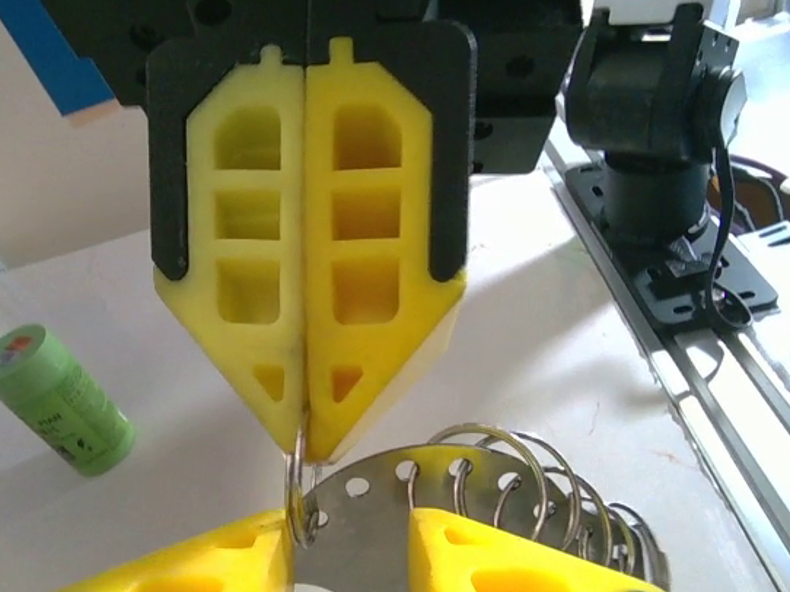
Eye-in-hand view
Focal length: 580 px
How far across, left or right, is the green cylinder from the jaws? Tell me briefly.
About 184 millimetres to the left, I think.

